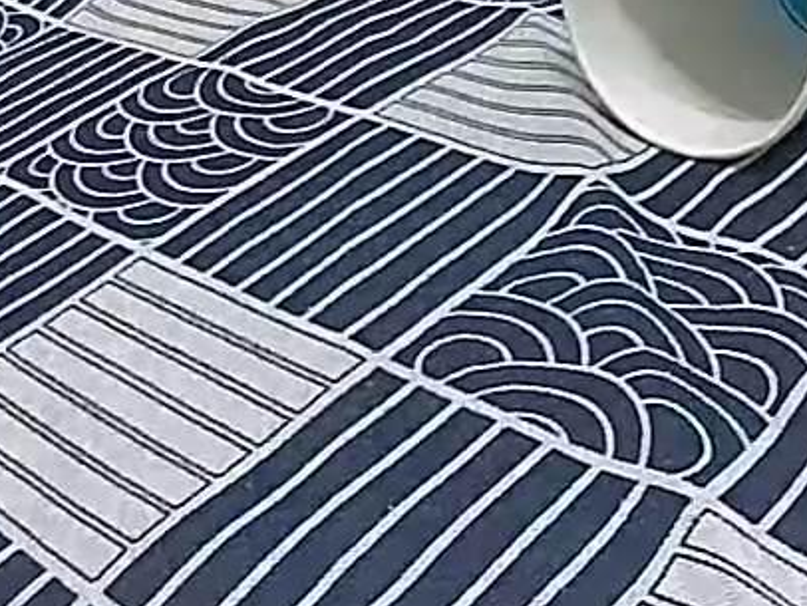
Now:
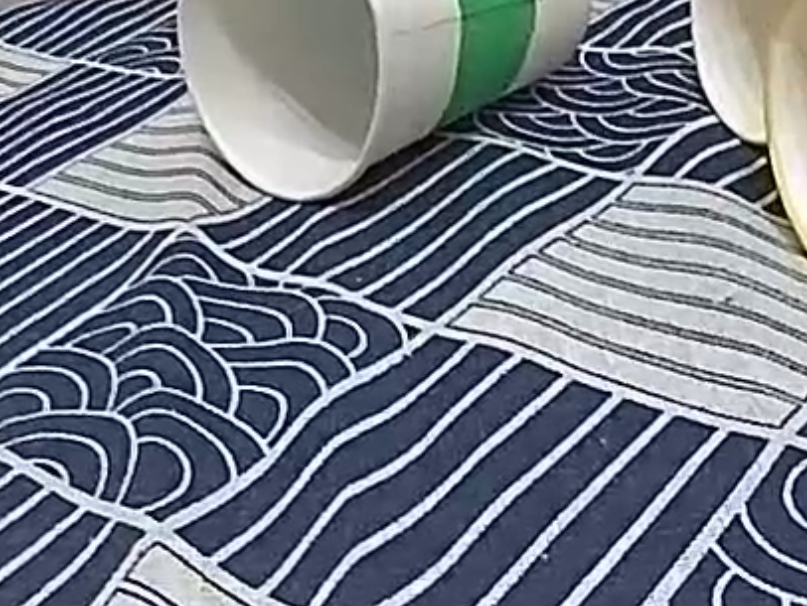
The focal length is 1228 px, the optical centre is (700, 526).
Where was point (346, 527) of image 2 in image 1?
out of view
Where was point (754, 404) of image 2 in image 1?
out of view
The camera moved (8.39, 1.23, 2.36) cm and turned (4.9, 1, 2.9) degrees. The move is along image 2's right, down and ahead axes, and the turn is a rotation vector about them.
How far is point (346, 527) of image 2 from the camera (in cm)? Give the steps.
Match in image 1: out of view, so can't triangulate
Estimated depth ~ 18.9 cm
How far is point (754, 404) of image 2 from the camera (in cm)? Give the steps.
Match in image 1: out of view, so can't triangulate
Estimated depth ~ 21.7 cm
